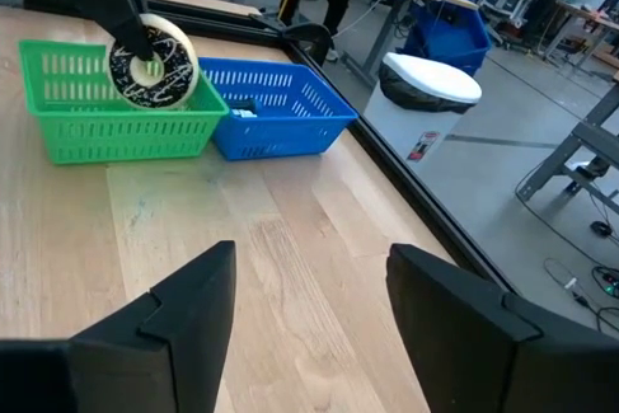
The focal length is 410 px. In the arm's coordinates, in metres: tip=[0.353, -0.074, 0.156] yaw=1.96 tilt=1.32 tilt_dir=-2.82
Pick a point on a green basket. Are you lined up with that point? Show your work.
Green basket: pixel (116, 120)
Going straight down, the gripper lands: below the picture
Offset right in the picture ~ -0.108 m
Offset up in the picture ~ 0.204 m
Picture right, in the arm's axes = (cos(yaw), sin(yaw)) = (cos(1.96), sin(1.96)) = (-0.379, 0.925)
Picture up, in the arm's axes = (-sin(yaw), cos(yaw)) = (-0.925, -0.379)
Move = offset right * picture right + offset up * picture up = -0.108 * (-0.379, 0.925) + 0.204 * (-0.925, -0.379) = (-0.148, -0.177) m
Goal = tip + move = (0.353, -0.074) + (-0.148, -0.177) = (0.205, -0.251) m
Length of the move = sqrt((-0.148)**2 + (-0.177)**2) = 0.231 m
Lined up (within 0.02 m)? 0.231 >= 0.02, so no
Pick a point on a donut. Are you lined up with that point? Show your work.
Donut: pixel (151, 65)
Going straight down, the gripper lands: below the picture
Offset right in the picture ~ -0.100 m
Offset up in the picture ~ 0.275 m
Picture right, in the arm's axes = (cos(yaw), sin(yaw)) = (cos(1.96), sin(1.96)) = (-0.379, 0.925)
Picture up, in the arm's axes = (-sin(yaw), cos(yaw)) = (-0.925, -0.379)
Move = offset right * picture right + offset up * picture up = -0.100 * (-0.379, 0.925) + 0.275 * (-0.925, -0.379) = (-0.216, -0.197) m
Goal = tip + move = (0.353, -0.074) + (-0.216, -0.197) = (0.137, -0.271) m
Length of the move = sqrt((-0.216)**2 + (-0.197)**2) = 0.292 m
Lined up (within 0.02 m)? 0.292 >= 0.02, so no
